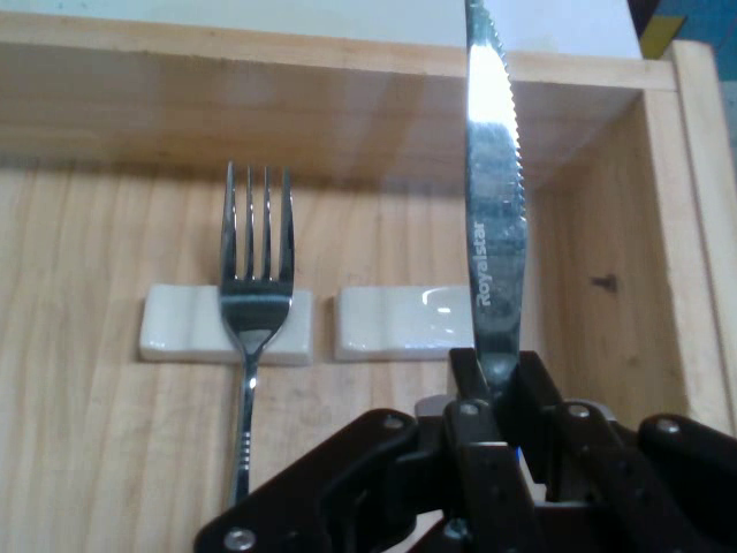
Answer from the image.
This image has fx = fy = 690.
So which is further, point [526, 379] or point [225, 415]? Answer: The farther one is point [225, 415].
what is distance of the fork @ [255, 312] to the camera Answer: Somewhere near 307 millimeters.
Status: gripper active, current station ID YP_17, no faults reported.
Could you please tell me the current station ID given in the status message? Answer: The current station ID is YP_17.
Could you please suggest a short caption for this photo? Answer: Robot gripper holding a knife beside a fork
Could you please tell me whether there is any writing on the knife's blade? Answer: Yes, there is writing on the blade.
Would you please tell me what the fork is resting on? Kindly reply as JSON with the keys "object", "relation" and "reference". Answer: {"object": "fork", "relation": "on", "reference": "white glossy block"}
